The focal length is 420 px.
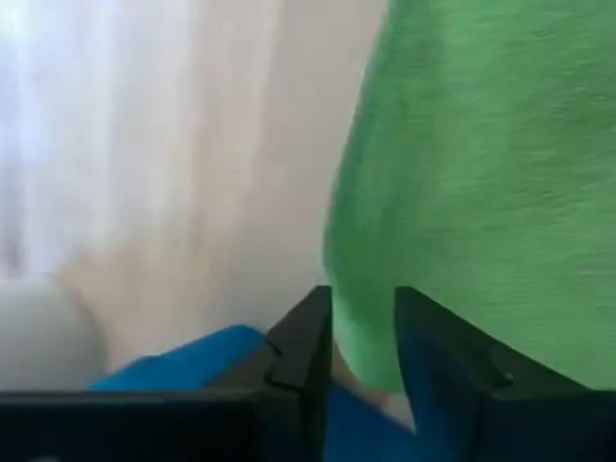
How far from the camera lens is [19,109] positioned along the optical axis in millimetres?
257

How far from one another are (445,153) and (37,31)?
22.7 centimetres

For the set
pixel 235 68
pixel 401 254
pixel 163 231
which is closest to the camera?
pixel 401 254

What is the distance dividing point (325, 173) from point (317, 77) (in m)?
0.034

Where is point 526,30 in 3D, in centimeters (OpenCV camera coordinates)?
(5.7, -5.2, 10.4)

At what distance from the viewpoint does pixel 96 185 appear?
23.5 cm

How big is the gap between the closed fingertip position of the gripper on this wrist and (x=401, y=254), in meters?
0.039

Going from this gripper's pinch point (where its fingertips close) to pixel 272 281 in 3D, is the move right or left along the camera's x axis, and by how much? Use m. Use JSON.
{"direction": "left", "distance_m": 0.032}

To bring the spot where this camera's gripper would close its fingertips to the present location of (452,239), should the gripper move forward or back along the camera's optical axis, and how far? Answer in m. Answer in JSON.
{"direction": "forward", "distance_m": 0.021}

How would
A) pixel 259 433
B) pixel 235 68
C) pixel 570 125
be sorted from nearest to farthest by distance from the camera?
1. pixel 259 433
2. pixel 570 125
3. pixel 235 68

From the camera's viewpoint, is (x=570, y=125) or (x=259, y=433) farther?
(x=570, y=125)

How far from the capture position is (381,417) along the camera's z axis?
6.31 inches

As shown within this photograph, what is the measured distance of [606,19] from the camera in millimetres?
96

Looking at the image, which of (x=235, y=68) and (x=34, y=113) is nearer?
(x=235, y=68)

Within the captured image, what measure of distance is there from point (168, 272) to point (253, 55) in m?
0.120

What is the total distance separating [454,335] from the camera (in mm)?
75

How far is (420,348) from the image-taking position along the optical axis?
83 mm

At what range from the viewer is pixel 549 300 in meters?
0.118

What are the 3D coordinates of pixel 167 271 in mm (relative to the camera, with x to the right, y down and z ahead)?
(-73, 21, 221)

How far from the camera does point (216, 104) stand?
6.87 inches

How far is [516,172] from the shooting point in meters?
0.113

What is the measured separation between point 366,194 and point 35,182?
0.230 meters

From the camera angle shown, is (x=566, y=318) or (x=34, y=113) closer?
(x=566, y=318)

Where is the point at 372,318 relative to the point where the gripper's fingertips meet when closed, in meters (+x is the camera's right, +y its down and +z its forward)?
(0.008, 0.013, 0.047)

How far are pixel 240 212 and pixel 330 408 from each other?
8.9 centimetres

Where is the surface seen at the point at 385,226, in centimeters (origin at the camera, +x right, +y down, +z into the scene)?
(2.7, -0.2, 14.2)

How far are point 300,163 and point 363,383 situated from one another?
0.297 feet
